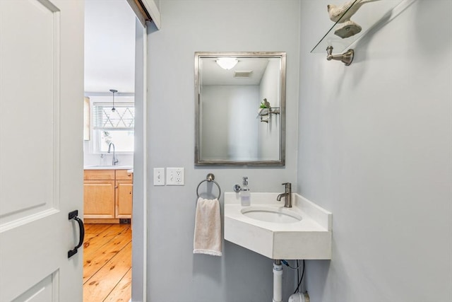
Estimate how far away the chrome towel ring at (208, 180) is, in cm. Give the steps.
Edge pixels: (212, 173), (196, 197)
Actual size ≈ 21.9 cm
Size in the image = sqrt((212 - 196)^2 + (197 - 173)^2) = 29 px
Focal length ≈ 210 px
Distance = focal length * actual size / size in the image = 210 * 21.9 / 29 = 158.6 cm
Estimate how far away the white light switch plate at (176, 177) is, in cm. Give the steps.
Edge pixels: (165, 176), (184, 176)
Actual size ≈ 14.1 cm
Size in the image = 184 - 165 = 19 px
Distance = focal length * actual size / size in the image = 210 * 14.1 / 19 = 155.8 cm
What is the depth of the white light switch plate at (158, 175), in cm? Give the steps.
Edge pixels: (159, 167), (159, 185)
Actual size ≈ 13.8 cm
Size in the image = 185 - 167 = 18 px
Distance = focal length * actual size / size in the image = 210 * 13.8 / 18 = 161.0 cm
